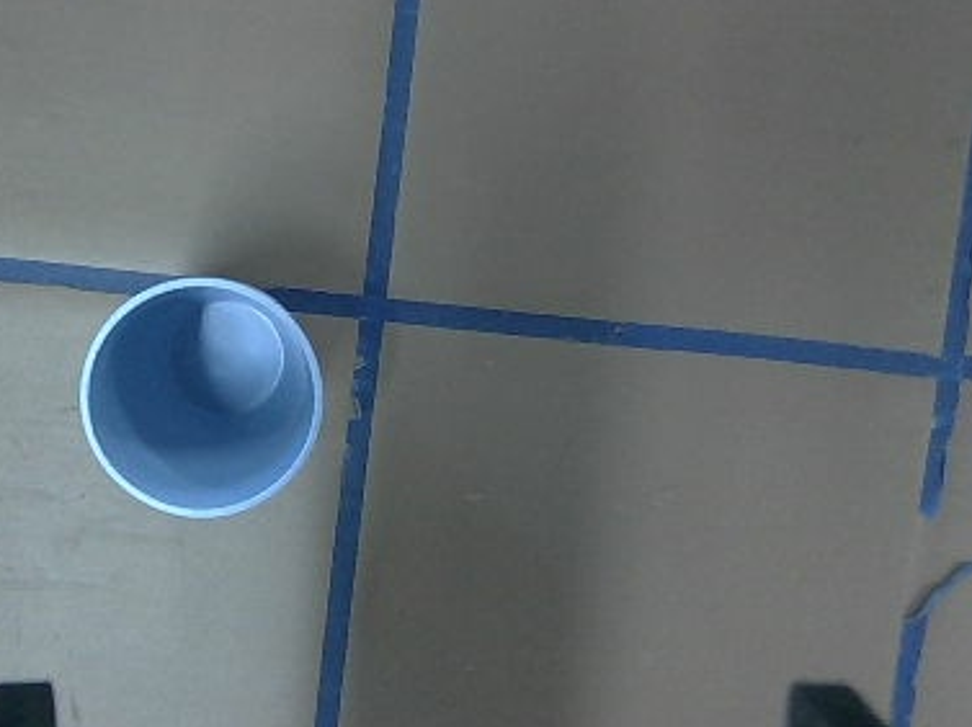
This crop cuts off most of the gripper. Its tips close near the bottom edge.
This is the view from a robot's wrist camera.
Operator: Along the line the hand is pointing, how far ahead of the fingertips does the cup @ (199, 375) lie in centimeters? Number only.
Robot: 33.0
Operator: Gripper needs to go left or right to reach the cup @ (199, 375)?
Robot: left
